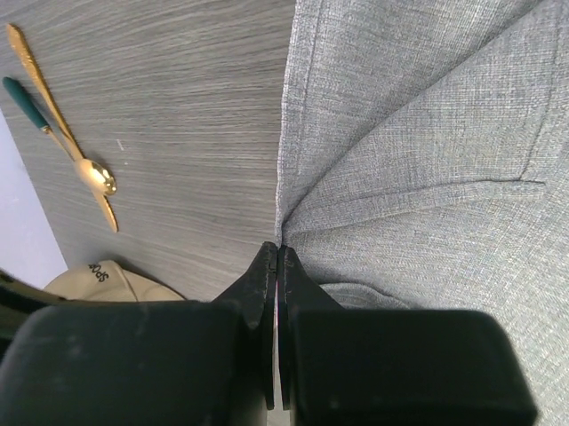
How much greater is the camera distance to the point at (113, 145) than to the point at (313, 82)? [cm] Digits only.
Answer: 14.8
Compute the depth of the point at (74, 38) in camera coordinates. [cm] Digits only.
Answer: 29.5
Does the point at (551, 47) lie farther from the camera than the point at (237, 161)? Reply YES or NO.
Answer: NO.
